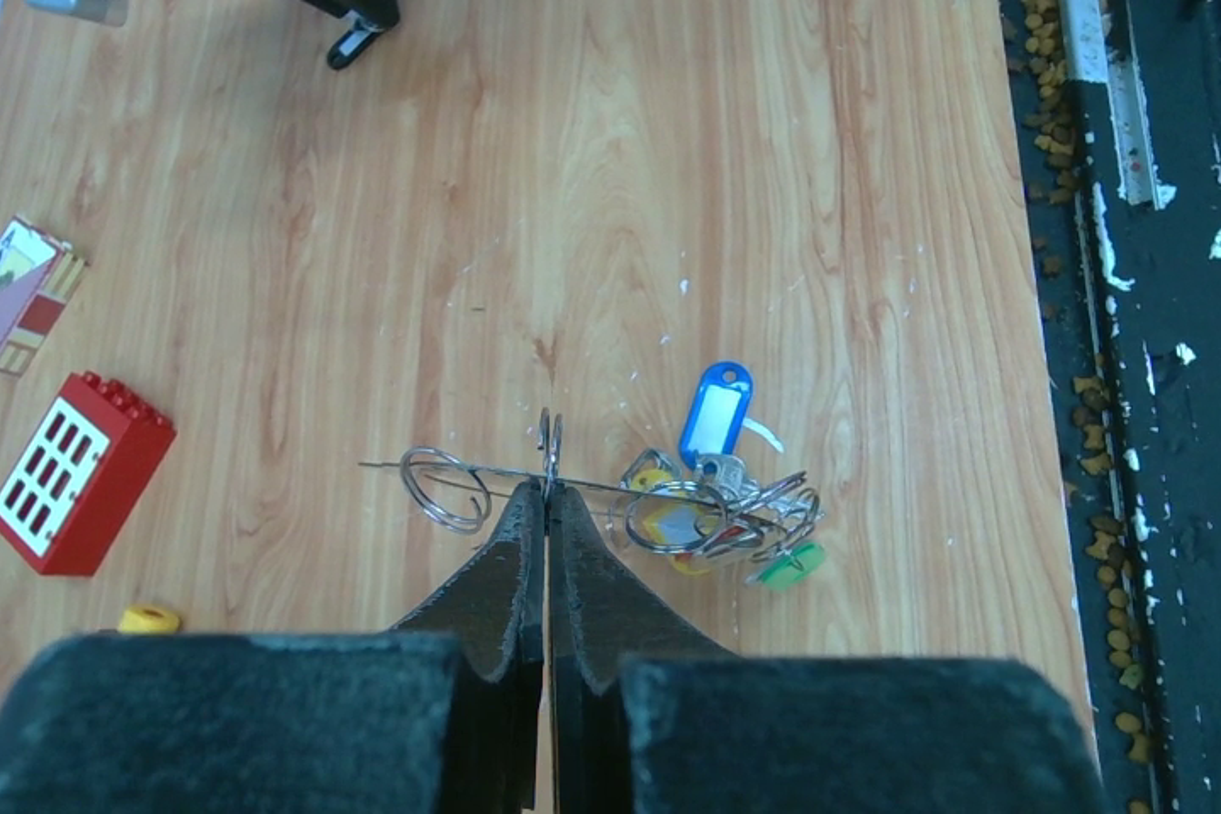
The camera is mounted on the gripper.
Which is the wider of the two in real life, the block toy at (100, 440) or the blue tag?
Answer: The block toy
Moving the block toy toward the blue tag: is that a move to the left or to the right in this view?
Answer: Right
